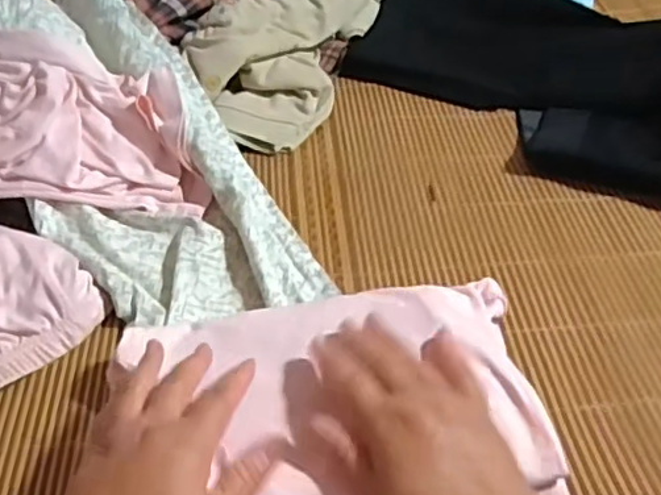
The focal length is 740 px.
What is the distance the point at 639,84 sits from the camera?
0.73 metres

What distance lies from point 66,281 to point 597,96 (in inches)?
20.98

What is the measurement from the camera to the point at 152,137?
0.68 m

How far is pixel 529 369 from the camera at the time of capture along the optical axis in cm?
54.1

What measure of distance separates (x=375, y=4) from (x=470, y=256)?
0.38 meters

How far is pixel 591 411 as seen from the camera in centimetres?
52.1

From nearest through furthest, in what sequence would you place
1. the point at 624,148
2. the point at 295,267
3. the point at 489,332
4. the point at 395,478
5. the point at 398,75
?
the point at 395,478 < the point at 489,332 < the point at 295,267 < the point at 624,148 < the point at 398,75

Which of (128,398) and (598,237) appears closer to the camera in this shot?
(128,398)

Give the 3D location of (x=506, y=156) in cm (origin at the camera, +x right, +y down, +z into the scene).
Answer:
(16.8, -8.8, 71.7)

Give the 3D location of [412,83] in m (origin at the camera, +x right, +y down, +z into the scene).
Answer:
(0.088, -0.177, 0.794)

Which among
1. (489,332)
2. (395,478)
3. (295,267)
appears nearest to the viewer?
(395,478)

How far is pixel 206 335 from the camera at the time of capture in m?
0.53

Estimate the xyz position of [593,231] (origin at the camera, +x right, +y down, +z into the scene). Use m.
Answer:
(0.222, -0.015, 0.646)

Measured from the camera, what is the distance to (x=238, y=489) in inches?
15.42

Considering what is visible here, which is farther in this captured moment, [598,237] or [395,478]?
[598,237]

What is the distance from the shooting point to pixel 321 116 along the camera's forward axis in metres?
0.75

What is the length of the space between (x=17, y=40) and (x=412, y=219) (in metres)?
0.41

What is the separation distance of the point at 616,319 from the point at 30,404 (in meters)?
0.43

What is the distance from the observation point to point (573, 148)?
2.232 feet

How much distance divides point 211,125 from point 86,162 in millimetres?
125

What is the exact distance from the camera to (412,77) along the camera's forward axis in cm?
79.8

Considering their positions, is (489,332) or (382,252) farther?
(382,252)

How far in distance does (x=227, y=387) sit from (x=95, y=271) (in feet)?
0.64
